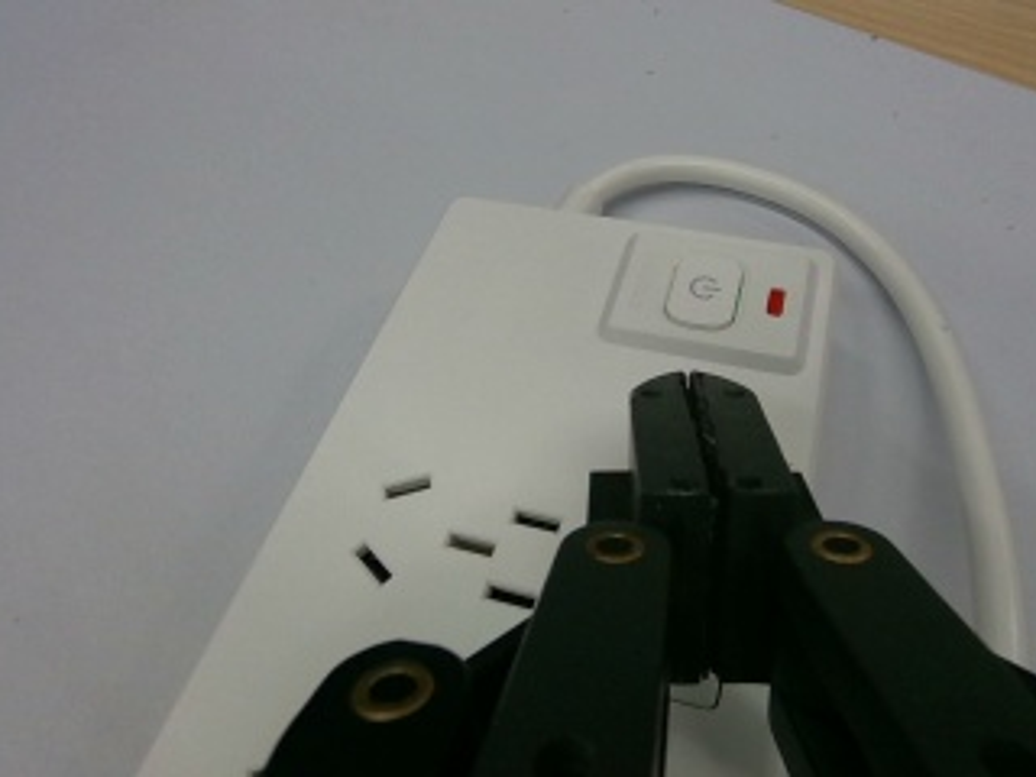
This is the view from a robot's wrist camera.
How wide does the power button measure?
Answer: 0.5 inches.
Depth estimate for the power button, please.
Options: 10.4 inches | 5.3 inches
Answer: 5.3 inches
